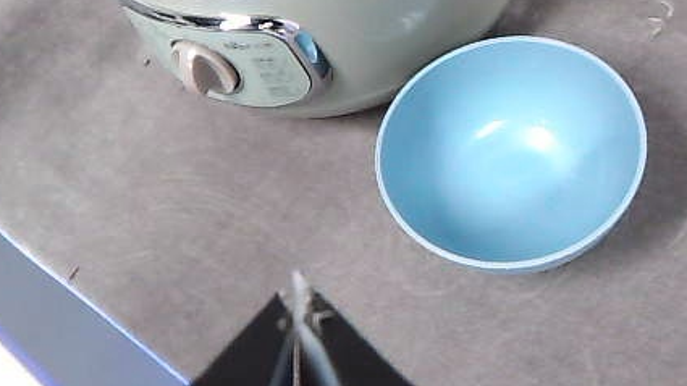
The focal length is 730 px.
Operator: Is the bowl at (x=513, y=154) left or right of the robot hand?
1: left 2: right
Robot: 2
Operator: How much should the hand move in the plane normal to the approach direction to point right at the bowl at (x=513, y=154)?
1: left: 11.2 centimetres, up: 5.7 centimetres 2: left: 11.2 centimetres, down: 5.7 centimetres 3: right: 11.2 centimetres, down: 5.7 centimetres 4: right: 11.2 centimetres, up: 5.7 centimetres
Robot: 3
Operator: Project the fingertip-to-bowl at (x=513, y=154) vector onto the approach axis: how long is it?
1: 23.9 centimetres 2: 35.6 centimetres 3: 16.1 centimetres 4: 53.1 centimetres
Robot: 1
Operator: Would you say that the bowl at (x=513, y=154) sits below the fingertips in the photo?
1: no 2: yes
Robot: 1
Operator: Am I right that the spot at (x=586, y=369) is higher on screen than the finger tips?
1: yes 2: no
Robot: 2
